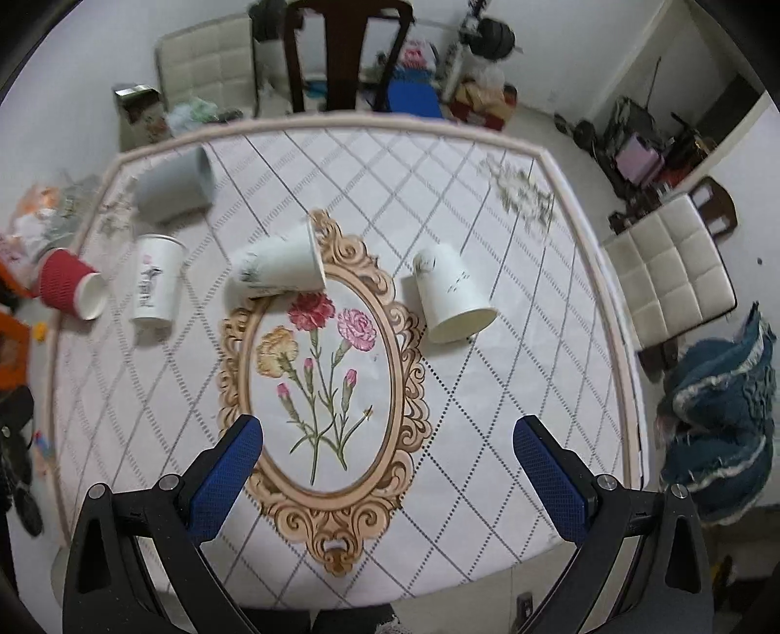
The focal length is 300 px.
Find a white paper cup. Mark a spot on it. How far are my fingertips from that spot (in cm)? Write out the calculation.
Where the fingertips would meet: at (389, 414), depth ≈ 12.9 cm
White paper cup: at (456, 309), depth ≈ 26.4 cm
Ahead = object depth - fingertip depth = 26.4 - 12.9 = 13.5 cm
Right of the fingertips ≈ 6.1 cm
Down from the fingertips ≈ -5.6 cm
Distance = √(ahead² + right² + down²) = √(13.5² + 6.1² + (-5.6)²) = 15.8 cm
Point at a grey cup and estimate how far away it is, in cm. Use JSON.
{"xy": [180, 186], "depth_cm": 26.6}
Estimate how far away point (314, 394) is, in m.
0.28
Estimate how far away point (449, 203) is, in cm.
39.2
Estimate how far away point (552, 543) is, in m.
0.27
